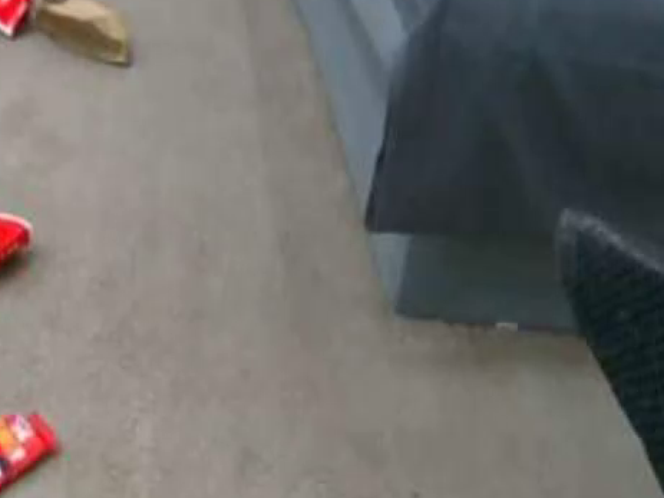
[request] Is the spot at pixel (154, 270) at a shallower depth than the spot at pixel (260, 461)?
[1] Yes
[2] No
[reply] 2
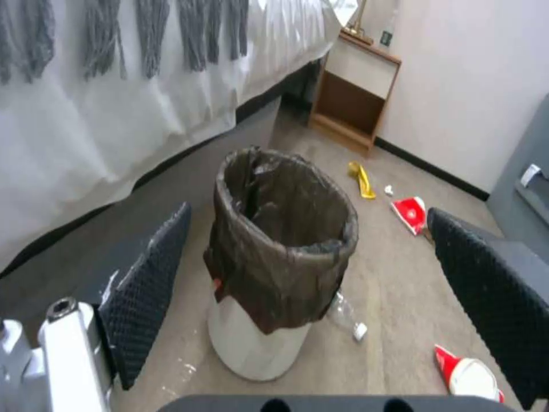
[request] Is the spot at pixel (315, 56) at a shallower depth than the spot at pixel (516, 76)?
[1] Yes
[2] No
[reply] 1
